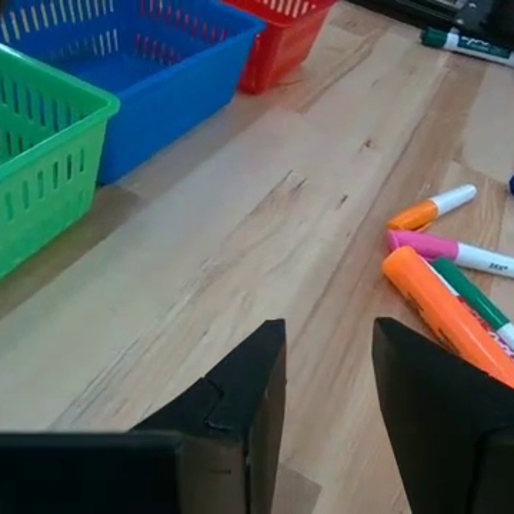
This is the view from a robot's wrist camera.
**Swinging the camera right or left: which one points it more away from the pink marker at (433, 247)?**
left

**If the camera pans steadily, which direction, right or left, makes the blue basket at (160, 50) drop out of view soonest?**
right

